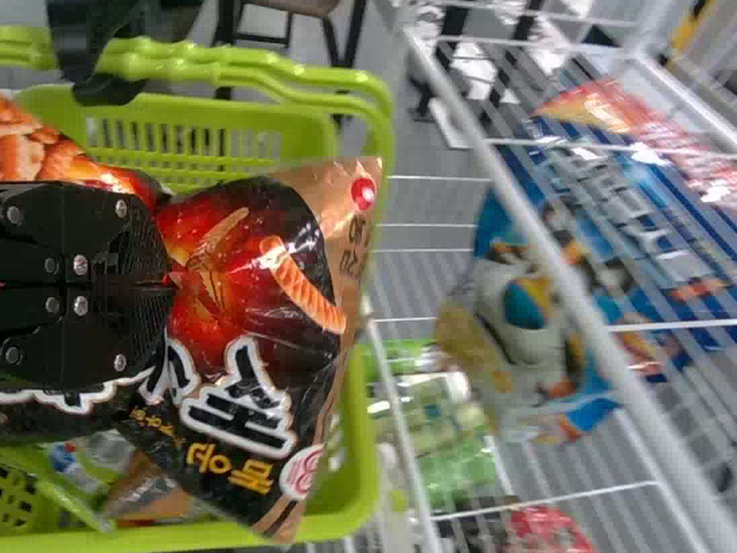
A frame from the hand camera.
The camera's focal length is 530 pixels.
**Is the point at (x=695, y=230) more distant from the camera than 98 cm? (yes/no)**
No

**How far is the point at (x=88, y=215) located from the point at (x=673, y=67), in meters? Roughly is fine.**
About 2.27 m

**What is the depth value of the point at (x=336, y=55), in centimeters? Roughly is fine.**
About 207 cm

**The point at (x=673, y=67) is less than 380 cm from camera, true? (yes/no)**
Yes

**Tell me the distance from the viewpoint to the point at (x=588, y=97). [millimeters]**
About 503 mm

